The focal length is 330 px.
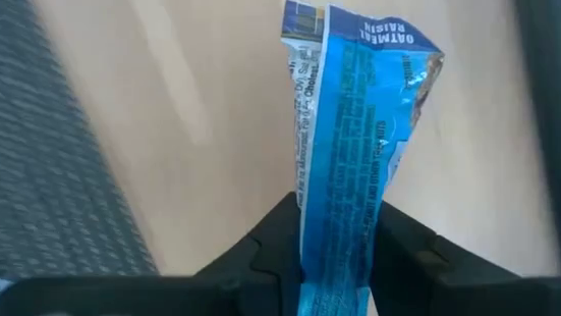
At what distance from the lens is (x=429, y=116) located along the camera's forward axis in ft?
0.500

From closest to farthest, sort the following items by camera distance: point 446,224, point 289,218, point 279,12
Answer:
point 289,218 < point 279,12 < point 446,224

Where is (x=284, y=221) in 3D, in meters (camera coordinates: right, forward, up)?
(0.001, 0.081, -0.016)

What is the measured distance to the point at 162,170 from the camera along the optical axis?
15.4 cm

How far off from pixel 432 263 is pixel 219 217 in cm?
11.4

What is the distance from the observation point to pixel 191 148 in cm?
15.2

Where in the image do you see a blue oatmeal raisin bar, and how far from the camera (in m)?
[350, 136], 0.074 m

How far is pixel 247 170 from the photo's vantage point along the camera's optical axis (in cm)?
15.5

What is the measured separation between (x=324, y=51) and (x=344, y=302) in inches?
2.44

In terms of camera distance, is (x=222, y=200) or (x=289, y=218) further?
(x=222, y=200)

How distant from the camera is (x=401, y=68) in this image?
7.1 cm

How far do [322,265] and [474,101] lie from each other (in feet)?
0.395

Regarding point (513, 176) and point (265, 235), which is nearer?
point (265, 235)

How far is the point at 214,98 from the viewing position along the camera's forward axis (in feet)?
0.488

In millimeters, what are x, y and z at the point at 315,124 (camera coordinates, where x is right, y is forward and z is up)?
(8, 74, 7)

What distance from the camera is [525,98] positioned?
0.152 m

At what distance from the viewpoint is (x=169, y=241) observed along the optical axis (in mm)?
161

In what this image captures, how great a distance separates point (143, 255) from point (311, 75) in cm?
13.2
